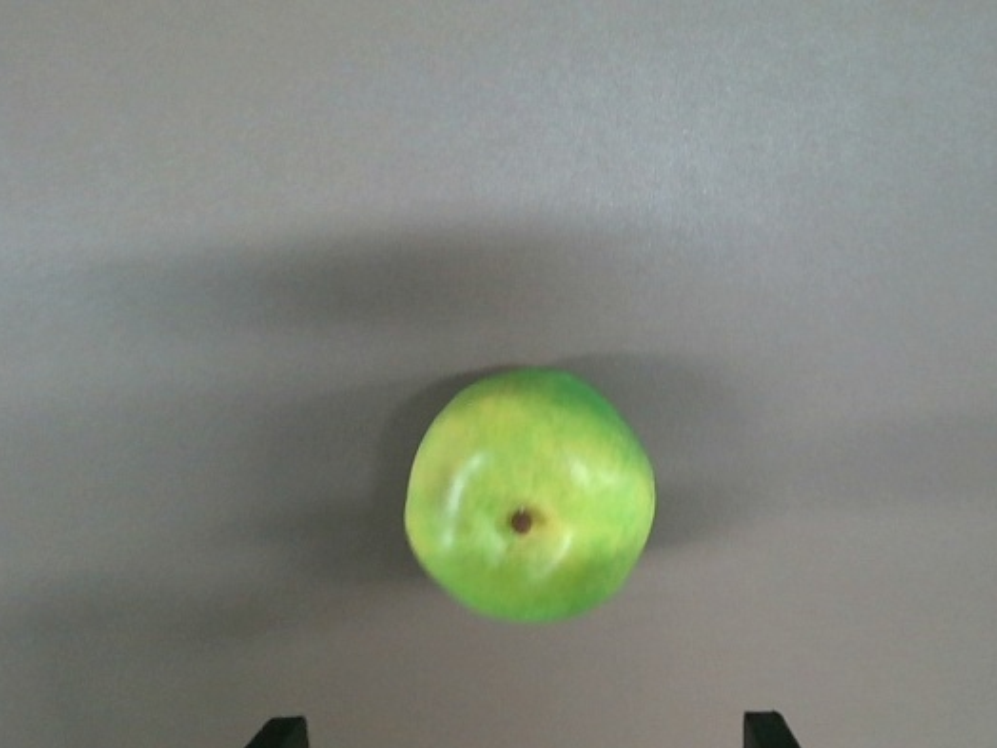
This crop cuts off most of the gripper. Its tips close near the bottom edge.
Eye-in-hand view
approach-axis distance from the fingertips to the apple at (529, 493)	64 mm
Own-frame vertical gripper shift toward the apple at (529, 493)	up
